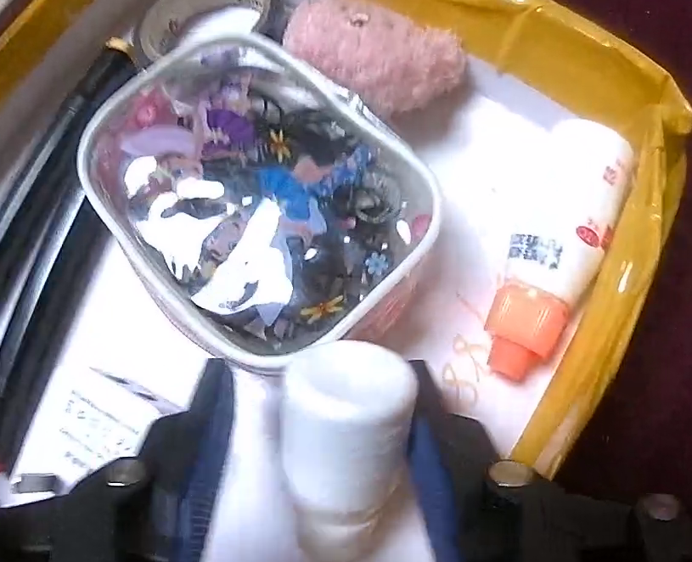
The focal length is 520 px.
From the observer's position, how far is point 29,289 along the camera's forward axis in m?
0.156

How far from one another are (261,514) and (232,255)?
0.073 meters

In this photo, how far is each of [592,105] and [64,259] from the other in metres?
0.174

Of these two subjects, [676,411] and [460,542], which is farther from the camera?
[676,411]

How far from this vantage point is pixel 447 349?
0.464ft

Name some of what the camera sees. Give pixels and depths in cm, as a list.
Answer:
- small white bottle (346, 442): 9.9 cm
- cartoon pouch (261, 221): 12.4 cm
- orange-capped glue tube (563, 264): 12.2 cm

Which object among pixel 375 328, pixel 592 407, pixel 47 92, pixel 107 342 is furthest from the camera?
pixel 47 92

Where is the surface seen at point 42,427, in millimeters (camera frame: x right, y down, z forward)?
(-101, 52, 150)

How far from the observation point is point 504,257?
0.145 meters

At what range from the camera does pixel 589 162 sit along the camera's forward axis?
12.4cm

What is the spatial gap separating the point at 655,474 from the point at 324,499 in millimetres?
98

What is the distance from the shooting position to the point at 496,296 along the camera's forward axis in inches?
5.20

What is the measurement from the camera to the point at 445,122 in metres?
0.159

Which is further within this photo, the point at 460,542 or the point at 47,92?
the point at 47,92

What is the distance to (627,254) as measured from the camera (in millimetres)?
109

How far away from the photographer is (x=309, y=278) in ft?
0.395

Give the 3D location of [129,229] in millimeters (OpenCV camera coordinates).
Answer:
(-56, -13, 127)
